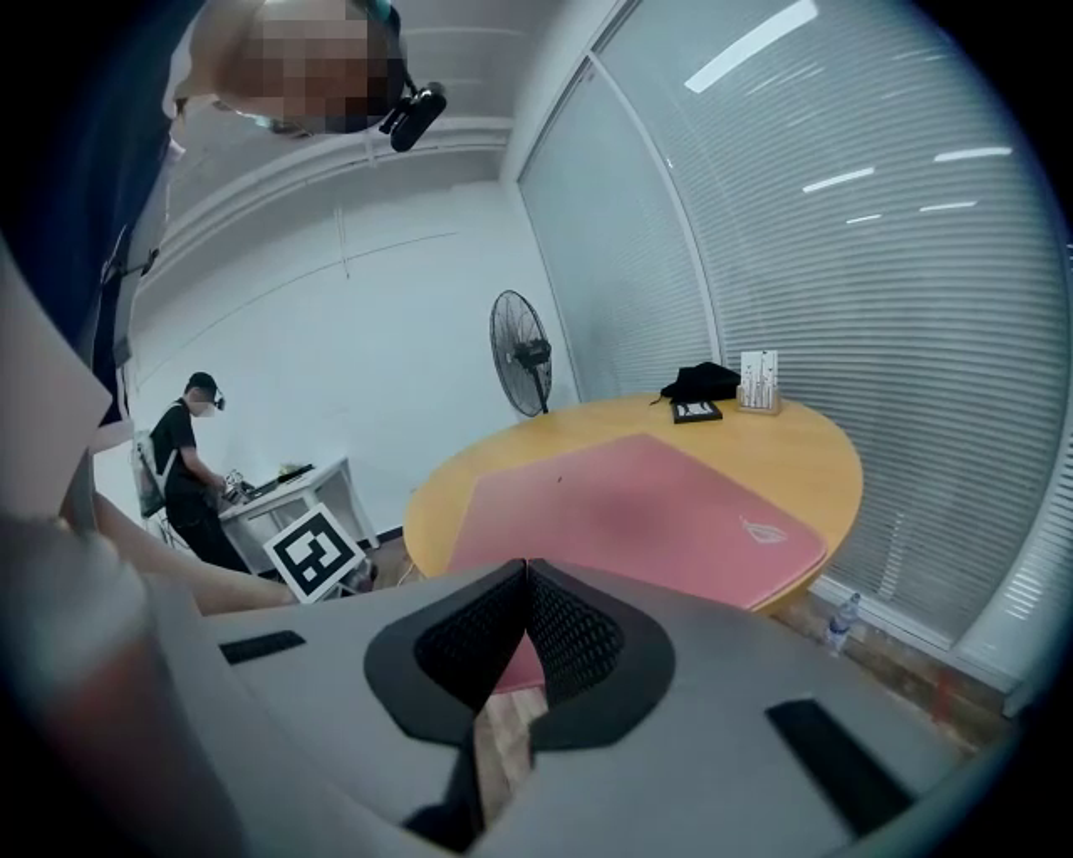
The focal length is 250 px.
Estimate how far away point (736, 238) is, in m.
0.533
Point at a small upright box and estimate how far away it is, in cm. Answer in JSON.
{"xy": [761, 381], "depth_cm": 44.5}
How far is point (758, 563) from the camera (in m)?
0.167
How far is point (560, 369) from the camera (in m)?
1.694
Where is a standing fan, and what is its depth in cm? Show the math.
Location: (525, 362)
Opposite edges: (493, 360), (550, 345)
Size in the image = √((550 - 493)² + (360 - 345)²) = 59 px
Actual size ≈ 35.9 cm
Distance from the camera = focal length × actual size / size in the image = 250 × 35.9 / 59 = 152.1 cm
